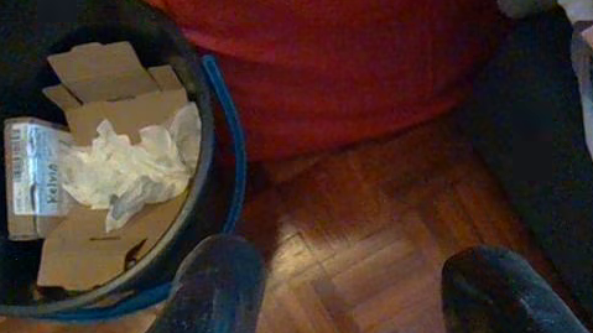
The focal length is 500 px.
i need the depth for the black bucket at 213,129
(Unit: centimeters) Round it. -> Roughly 41 cm.
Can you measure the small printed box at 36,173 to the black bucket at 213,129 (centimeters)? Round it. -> ~25 cm
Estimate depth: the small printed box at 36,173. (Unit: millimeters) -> Approximately 536 mm.
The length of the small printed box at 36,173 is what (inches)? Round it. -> That's around 5 in.
